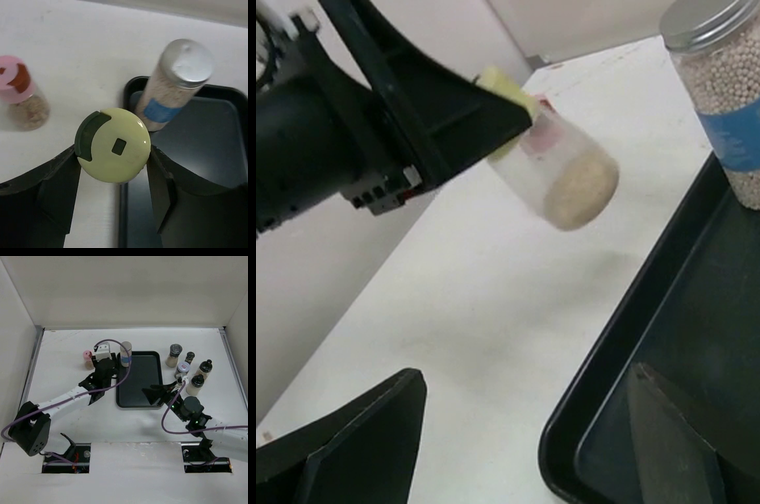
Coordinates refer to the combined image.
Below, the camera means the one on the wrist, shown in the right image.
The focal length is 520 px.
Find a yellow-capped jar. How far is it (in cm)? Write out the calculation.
Pixel: (564, 177)
Endpoints: (508, 184), (562, 117)
Size in the image = √((562 − 508)² + (184 − 117)²) = 86 px
Actual size ≈ 5.3 cm
Depth = focal length × actual size ÷ size in the image = 520 × 5.3 ÷ 86 = 32.0 cm
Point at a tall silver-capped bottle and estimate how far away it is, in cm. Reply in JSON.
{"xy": [744, 102], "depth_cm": 31.4}
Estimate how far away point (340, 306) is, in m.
0.767
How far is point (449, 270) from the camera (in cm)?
60.7
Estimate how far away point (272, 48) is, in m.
0.236
